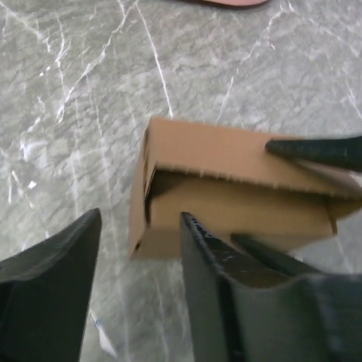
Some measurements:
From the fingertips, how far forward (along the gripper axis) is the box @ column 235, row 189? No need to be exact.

1 in

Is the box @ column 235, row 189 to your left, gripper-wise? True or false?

false

